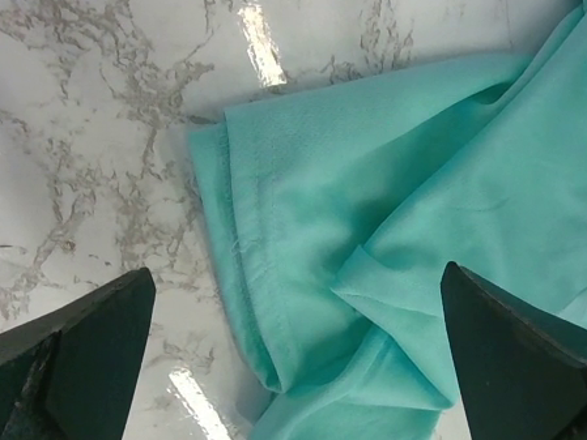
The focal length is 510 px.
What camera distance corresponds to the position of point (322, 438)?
0.254 meters

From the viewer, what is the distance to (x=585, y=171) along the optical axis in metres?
0.235

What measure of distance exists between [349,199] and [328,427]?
11.9cm

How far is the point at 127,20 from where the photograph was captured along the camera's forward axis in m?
0.165

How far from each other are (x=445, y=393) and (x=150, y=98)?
0.193 meters

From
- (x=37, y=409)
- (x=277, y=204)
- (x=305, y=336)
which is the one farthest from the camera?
(x=305, y=336)

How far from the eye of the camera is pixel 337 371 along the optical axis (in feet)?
0.779

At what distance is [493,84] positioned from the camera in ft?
0.694

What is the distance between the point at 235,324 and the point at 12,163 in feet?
0.364

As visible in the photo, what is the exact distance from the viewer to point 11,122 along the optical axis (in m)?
0.164

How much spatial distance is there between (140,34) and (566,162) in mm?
188

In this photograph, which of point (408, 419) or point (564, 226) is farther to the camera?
point (408, 419)

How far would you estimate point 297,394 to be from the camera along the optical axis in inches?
9.38

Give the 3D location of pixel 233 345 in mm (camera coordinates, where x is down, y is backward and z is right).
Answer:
(58, -236, -28)

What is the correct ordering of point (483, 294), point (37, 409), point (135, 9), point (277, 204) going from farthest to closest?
point (277, 204)
point (135, 9)
point (483, 294)
point (37, 409)

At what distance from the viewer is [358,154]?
199 mm

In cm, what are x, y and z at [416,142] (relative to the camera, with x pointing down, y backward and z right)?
(-3.2, -21.4, 5.2)

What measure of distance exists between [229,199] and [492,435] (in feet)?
0.396

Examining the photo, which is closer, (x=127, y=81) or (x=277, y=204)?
(x=127, y=81)

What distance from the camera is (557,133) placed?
0.223 metres

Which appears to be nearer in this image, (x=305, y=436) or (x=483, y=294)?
(x=483, y=294)

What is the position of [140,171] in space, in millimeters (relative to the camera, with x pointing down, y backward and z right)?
(-18, -187, -56)

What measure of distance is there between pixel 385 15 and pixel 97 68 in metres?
0.108
